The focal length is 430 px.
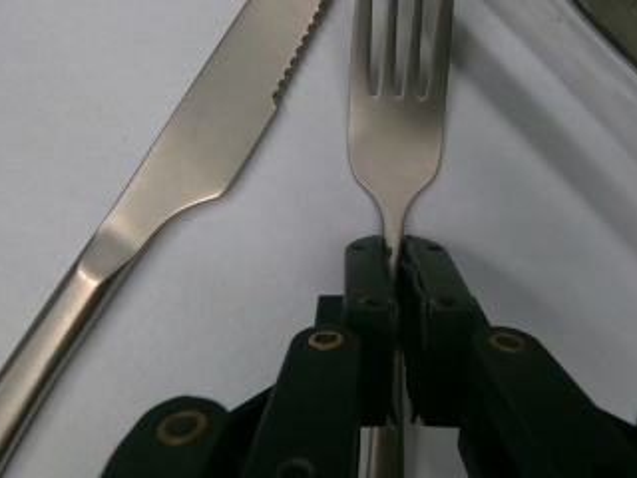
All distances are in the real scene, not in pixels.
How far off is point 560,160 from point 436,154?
0.103ft

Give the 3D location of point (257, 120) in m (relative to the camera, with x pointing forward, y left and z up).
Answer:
(0.106, 0.014, 0.029)

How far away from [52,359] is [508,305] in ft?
0.37

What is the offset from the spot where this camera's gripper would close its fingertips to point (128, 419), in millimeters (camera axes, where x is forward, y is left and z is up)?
(0, 64, -37)

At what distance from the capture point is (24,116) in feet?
0.36

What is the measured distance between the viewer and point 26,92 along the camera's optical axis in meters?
0.11

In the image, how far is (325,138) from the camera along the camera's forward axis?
106 millimetres

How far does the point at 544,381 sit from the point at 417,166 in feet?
0.20

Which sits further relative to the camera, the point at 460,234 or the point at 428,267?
the point at 460,234

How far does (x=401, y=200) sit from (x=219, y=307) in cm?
5.2

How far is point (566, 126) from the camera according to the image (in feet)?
0.34

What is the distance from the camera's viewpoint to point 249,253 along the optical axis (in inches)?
4.25

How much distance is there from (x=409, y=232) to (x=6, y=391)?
107mm

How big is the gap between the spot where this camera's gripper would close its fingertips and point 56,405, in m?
0.09

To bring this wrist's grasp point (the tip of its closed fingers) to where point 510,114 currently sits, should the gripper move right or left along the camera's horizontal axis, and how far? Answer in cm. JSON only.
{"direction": "right", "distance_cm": 3.1}

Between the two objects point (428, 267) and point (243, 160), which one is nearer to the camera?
point (428, 267)

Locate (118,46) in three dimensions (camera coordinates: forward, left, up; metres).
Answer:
(0.108, 0.048, 0.047)

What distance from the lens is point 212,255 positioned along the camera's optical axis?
0.356 feet

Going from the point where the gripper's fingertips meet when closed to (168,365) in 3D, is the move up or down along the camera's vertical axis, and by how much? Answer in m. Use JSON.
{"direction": "down", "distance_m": 0.023}

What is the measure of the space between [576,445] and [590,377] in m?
0.07

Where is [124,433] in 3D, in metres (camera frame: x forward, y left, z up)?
(0.112, 0.049, -0.049)

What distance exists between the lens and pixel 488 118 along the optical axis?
4.12 inches

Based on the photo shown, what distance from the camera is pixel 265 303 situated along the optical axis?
108 millimetres

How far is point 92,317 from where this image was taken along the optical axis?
4.32 inches
